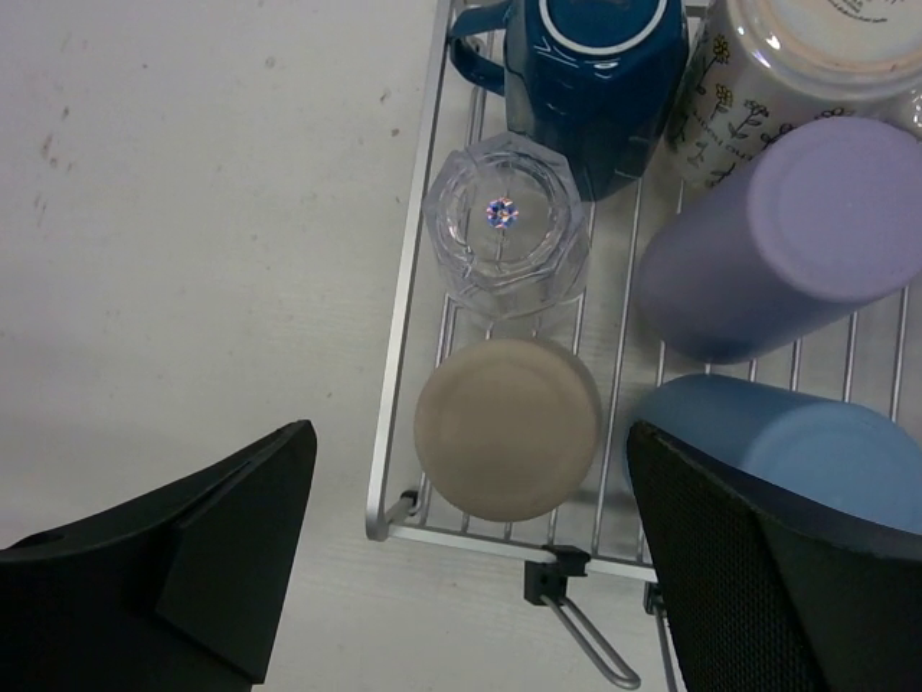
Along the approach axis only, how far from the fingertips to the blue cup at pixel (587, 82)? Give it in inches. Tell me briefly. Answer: Still 5.2 inches.
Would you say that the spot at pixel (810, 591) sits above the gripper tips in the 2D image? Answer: No.
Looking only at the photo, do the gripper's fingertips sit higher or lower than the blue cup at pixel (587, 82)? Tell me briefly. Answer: The gripper's fingertips are lower in the photo.
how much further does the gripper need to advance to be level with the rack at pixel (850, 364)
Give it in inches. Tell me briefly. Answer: About 4.9 inches.
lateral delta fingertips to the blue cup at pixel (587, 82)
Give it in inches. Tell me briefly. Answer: For the blue cup at pixel (587, 82): 1.7 inches right.
